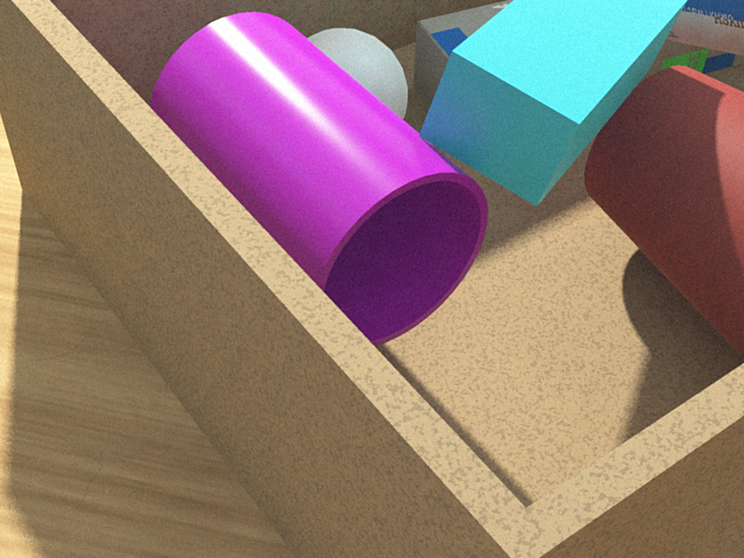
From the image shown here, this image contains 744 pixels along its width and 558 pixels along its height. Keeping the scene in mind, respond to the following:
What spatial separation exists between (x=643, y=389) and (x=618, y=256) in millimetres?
68

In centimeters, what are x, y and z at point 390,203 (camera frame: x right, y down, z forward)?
(0.7, -2.7, 38.1)

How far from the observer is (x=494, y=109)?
1.047ft

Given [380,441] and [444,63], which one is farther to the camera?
[444,63]

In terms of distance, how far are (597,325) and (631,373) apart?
2.5 centimetres

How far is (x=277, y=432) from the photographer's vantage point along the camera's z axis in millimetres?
301

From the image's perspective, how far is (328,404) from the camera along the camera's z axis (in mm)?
258

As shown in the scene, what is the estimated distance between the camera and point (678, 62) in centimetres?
50.8

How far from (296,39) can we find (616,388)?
0.167 meters

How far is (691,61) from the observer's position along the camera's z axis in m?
0.511

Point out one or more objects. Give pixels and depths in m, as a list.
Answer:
- block (543, 85): 0.317 m

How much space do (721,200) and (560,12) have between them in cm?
8.1

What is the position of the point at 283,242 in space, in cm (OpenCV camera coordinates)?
(-2.7, -1.1, 32.5)

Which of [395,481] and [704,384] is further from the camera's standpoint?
[704,384]

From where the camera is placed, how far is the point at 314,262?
31.5 centimetres

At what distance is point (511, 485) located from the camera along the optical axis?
358 millimetres

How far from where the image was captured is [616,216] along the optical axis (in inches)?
15.80

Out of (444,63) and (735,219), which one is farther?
(444,63)
